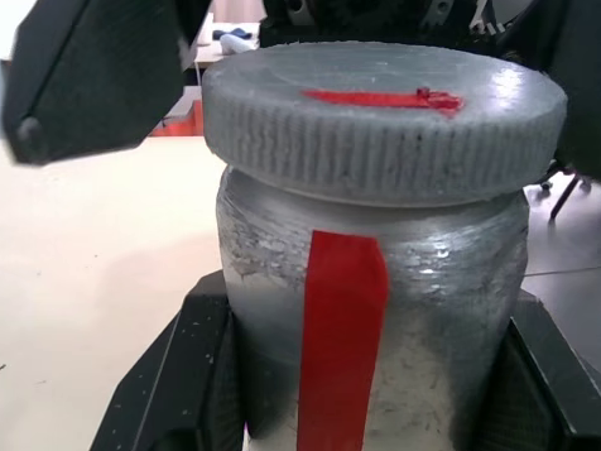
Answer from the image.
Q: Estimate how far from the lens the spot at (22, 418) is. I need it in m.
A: 0.248m
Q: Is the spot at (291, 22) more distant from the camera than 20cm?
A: no
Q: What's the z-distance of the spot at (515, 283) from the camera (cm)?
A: 6.5cm
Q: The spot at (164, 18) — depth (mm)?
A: 87mm
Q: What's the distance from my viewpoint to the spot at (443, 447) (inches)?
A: 2.8in
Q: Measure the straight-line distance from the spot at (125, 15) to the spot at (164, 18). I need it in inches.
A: 0.5in
